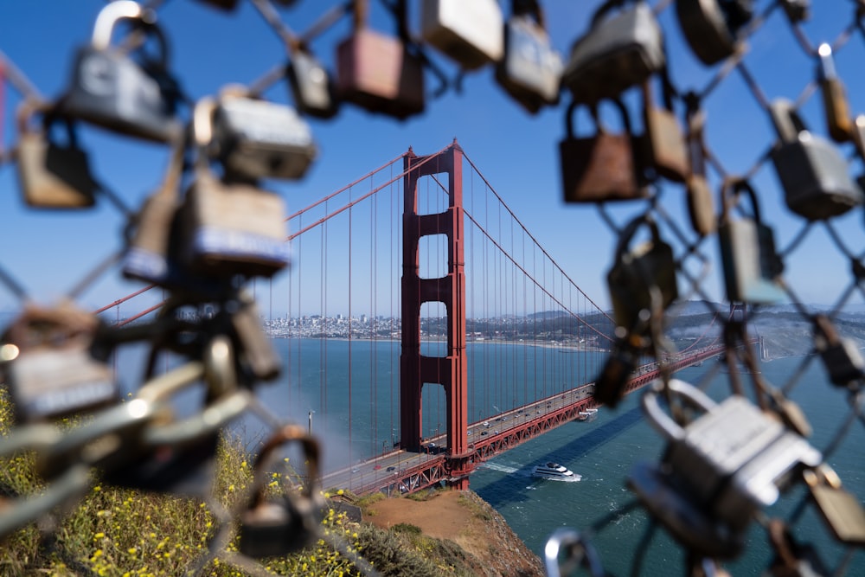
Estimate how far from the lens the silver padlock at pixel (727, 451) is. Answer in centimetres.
Around 25.5 cm
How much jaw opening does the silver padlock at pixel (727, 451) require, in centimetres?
Around 4.7 cm
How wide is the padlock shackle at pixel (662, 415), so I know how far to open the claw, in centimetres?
Around 2.9 cm
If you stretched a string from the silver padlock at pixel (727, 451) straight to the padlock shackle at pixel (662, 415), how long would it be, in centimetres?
Around 3.3 cm
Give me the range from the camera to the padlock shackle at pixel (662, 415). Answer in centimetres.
Around 28.2 cm
